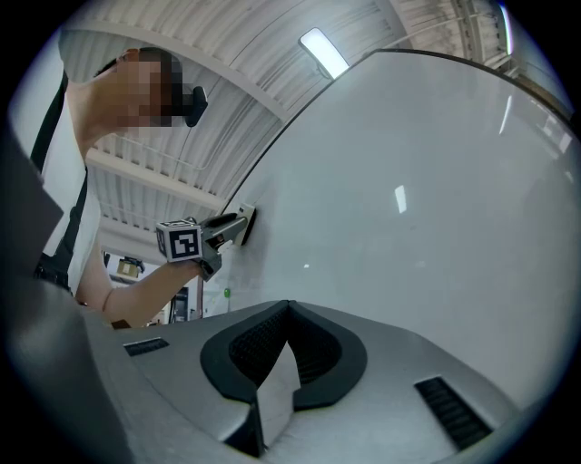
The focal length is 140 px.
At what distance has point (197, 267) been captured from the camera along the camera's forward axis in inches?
9.79

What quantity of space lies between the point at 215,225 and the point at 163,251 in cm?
15.0

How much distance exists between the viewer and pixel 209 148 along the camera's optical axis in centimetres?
120.9

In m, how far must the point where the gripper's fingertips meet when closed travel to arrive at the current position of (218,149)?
1.735

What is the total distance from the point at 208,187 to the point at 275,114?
1.245 metres

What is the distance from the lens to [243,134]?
1183 mm

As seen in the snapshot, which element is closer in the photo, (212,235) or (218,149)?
(212,235)

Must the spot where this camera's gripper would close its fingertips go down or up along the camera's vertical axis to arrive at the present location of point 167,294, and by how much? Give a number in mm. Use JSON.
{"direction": "down", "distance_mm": 50}

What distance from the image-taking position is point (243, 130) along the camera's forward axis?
115.2 cm

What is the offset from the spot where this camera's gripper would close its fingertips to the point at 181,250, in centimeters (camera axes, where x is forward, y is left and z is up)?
(9.8, 18.6, 3.3)

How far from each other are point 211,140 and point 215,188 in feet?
2.211

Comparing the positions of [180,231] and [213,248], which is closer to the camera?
[180,231]

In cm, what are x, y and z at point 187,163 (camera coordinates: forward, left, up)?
(126.1, 120.4, 87.8)

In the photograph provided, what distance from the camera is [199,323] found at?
64 mm

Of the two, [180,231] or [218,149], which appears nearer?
[180,231]

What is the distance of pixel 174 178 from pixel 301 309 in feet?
6.901

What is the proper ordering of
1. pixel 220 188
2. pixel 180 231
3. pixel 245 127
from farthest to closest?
1. pixel 220 188
2. pixel 245 127
3. pixel 180 231

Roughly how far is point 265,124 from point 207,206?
125.2 cm

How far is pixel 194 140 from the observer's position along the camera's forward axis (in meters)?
1.094

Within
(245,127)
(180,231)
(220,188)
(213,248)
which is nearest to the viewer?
(180,231)

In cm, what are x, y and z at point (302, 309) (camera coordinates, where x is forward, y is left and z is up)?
(9.5, -0.8, -5.2)

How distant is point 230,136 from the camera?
1.165 meters

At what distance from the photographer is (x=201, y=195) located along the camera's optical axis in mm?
1600

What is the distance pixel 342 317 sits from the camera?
0.262 feet

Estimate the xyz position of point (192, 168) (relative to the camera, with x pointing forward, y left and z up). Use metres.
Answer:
(1.342, 1.178, 0.853)

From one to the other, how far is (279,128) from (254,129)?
0.251m
